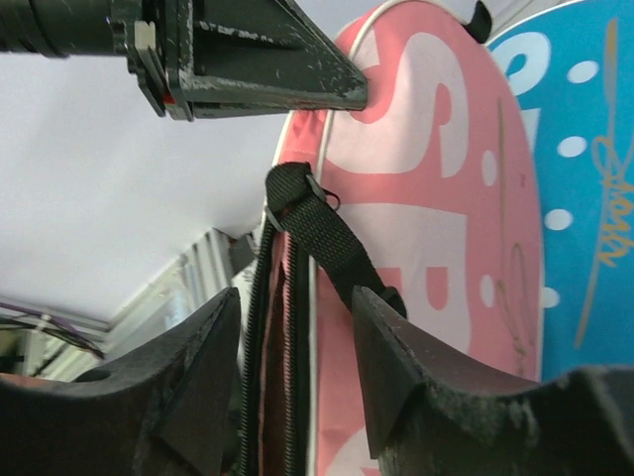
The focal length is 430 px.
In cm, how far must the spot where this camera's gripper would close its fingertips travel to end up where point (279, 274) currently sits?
3.2

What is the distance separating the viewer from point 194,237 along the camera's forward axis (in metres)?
0.663

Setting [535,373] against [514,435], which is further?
[535,373]

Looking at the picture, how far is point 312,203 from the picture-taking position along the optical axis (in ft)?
0.570

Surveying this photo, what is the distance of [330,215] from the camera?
173 mm

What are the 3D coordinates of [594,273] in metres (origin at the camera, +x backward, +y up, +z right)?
(-0.312, -0.025, 0.198)

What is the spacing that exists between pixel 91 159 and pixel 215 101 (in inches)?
15.90

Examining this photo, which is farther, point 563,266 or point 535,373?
point 563,266

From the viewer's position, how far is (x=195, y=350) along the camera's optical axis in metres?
0.089

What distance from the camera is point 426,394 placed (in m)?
0.065

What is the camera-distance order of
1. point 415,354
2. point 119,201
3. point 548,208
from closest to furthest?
point 415,354
point 548,208
point 119,201

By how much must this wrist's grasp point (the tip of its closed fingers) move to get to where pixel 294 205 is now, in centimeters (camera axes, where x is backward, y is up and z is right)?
(-2.7, 3.3, -0.2)

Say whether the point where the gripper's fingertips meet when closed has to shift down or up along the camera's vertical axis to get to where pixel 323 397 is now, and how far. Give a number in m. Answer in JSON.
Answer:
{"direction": "down", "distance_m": 0.043}

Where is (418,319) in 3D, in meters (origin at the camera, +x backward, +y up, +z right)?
(-0.196, -0.037, 0.046)

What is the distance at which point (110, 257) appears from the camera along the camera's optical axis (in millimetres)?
636

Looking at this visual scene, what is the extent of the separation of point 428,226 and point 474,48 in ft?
0.373

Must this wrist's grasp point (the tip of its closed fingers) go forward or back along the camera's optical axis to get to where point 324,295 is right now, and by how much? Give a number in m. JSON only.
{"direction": "forward", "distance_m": 0.025}

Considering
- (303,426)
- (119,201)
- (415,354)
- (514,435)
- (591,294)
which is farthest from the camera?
(119,201)

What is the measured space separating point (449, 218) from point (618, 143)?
0.213 meters

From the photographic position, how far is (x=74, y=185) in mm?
528

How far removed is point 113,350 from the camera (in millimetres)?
694

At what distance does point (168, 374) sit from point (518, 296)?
0.246 metres

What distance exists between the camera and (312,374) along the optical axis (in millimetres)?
168

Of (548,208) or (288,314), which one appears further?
(548,208)

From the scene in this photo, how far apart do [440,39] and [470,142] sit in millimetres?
55

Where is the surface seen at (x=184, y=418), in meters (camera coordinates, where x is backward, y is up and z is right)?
(-0.077, -0.033, -0.024)

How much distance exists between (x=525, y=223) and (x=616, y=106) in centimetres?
15.2
